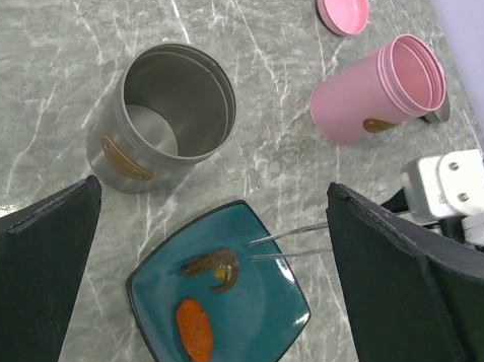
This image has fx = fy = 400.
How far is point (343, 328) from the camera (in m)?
0.526
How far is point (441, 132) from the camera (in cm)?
75.8
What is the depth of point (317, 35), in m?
0.667
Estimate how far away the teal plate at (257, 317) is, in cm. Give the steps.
True size ≈ 18.9 cm
Edge pixels: (148, 347), (288, 264)
Size in pixels = √((288 − 148)² + (347 − 264)²) = 163 px
Depth = focal length × true size ÷ size in pixels = 400 × 18.9 ÷ 163 = 46.4 cm
